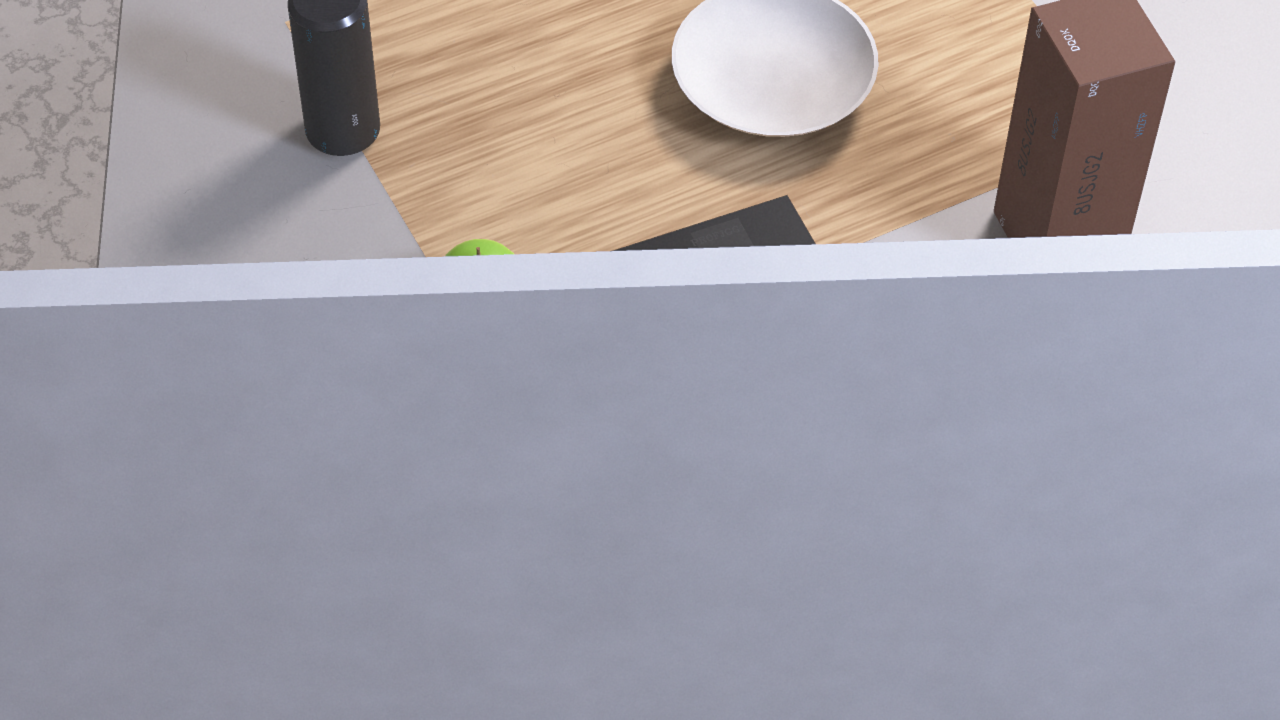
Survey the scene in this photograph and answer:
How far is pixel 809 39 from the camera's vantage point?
1906mm

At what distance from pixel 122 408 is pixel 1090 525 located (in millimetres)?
476

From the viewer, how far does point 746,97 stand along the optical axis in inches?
73.88

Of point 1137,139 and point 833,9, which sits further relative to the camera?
point 833,9

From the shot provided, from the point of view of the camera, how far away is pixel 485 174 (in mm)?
1837

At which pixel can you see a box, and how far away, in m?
[1082, 120], 1.648 m

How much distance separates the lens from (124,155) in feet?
6.051

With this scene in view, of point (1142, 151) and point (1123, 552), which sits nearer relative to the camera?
point (1123, 552)

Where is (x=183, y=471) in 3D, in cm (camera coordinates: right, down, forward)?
(-21.3, 5.2, 122.8)

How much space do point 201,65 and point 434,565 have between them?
0.701 m

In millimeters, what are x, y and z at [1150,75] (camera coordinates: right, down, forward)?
(317, -177, 1635)

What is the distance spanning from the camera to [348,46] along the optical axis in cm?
175.6

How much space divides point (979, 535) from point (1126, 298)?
0.196 meters

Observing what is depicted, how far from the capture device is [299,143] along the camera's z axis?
1.853m

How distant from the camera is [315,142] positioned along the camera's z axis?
1.838 meters

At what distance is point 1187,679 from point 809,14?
65.7cm

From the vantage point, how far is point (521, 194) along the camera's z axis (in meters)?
1.827

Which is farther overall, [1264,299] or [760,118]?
[760,118]
